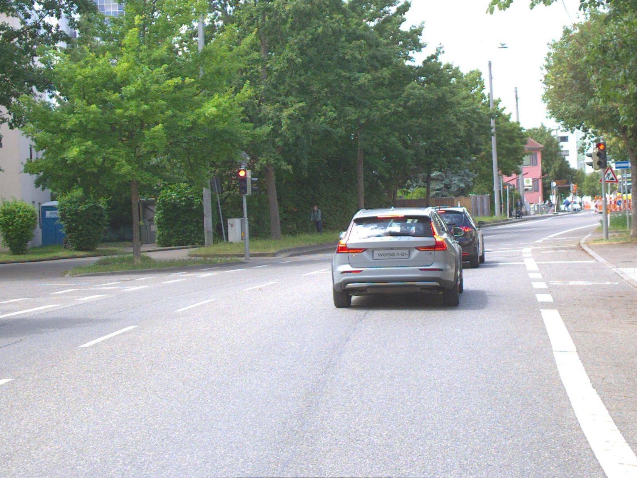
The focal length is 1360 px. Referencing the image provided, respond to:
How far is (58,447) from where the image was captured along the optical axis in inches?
343

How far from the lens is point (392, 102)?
65.1m

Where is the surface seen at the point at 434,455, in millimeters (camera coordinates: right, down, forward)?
(710, 1317, 8356)

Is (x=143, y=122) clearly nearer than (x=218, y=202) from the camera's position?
Yes

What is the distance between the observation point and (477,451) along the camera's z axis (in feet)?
28.1

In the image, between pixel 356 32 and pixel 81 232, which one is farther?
pixel 81 232

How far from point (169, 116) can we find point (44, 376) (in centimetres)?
2918

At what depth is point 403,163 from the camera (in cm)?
7928

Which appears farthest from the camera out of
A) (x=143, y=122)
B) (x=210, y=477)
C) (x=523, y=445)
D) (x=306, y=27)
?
(x=306, y=27)

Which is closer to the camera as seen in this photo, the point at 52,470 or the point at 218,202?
the point at 52,470

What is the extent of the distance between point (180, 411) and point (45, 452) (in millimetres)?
1635

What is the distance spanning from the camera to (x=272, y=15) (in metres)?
53.0

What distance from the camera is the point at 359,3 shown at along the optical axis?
2579 inches

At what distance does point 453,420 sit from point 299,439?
1.40 metres

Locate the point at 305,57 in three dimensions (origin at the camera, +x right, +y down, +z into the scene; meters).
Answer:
(-0.49, -6.94, 52.44)

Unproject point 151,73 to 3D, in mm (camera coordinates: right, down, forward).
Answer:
(-5120, -5035, 41681)

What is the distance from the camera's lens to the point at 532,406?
1051 cm

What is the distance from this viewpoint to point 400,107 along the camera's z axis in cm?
6511

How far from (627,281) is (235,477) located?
1899 centimetres

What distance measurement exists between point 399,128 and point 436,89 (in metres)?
5.85

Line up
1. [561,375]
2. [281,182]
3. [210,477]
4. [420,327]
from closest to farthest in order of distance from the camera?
[210,477] → [561,375] → [420,327] → [281,182]

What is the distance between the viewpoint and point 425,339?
1539 centimetres

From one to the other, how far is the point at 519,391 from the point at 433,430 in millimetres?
2036
